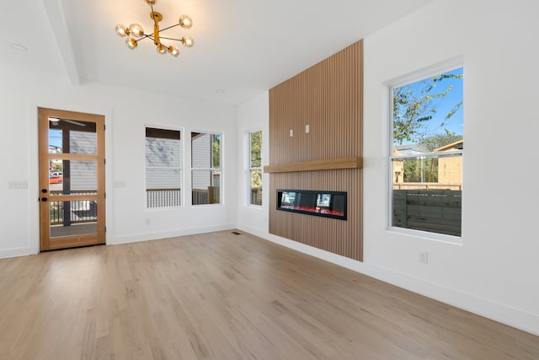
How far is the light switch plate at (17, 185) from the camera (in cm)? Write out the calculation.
Edges: (7, 184), (28, 184)
Physical span ≈ 32.2 cm
Span in pixels = 28 - 7 = 21 px
Focal length ≈ 260 px
Depth = focal length * physical span / span in pixels = 260 * 32.2 / 21 = 398.7 cm
